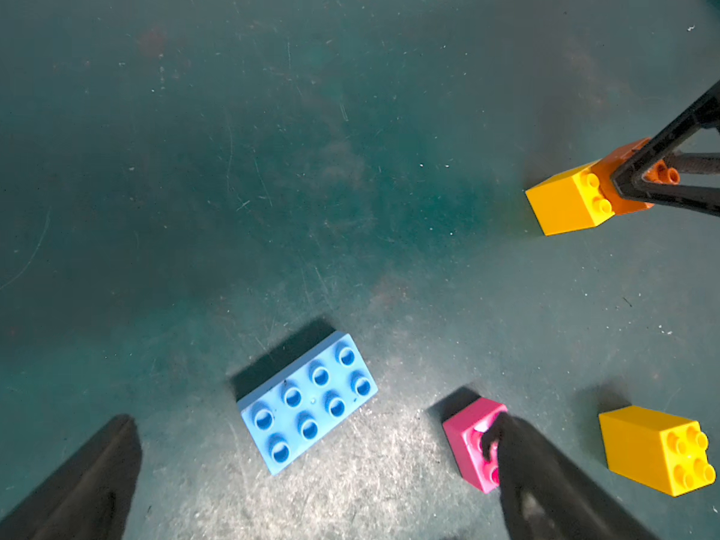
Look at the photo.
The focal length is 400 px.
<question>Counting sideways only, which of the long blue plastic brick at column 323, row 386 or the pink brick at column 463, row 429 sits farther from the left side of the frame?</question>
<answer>the pink brick</answer>
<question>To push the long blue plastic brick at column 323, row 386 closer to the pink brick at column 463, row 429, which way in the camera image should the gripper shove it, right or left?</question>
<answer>right</answer>
